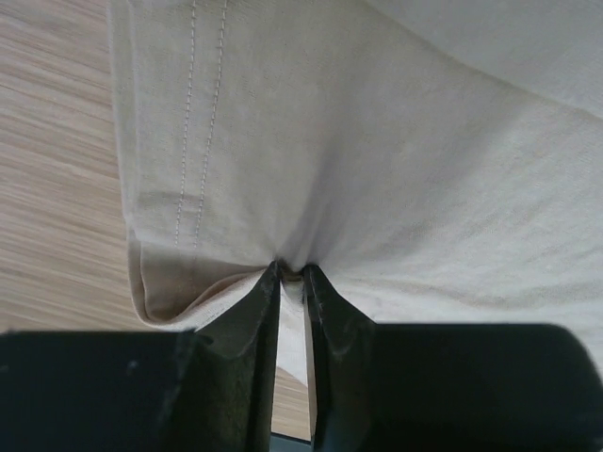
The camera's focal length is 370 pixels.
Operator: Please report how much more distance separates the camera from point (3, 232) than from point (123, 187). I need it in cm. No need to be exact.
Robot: Roughly 3 cm.
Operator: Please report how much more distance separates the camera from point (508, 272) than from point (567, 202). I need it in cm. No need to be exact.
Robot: Roughly 3 cm.
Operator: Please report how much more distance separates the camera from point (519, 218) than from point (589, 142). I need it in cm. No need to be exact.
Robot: Roughly 2 cm.
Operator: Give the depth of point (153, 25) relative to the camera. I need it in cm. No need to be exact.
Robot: Depth: 9 cm.
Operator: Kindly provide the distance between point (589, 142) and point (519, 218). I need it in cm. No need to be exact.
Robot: 3 cm
